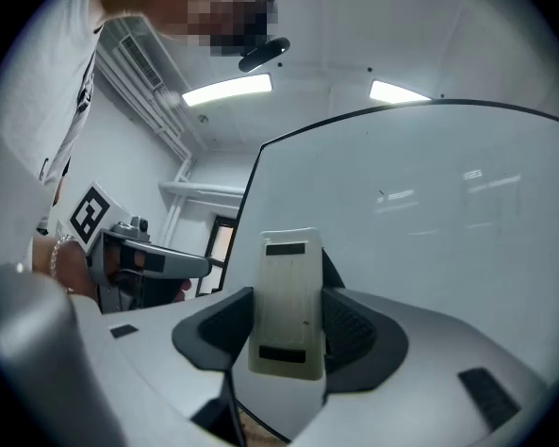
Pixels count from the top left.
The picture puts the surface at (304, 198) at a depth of 34.3 cm.
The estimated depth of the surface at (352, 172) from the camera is 28.2 cm.
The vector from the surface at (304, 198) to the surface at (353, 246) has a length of 16.4 cm.
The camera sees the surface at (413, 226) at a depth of 18.1 cm.
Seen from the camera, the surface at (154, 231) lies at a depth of 229.8 cm.
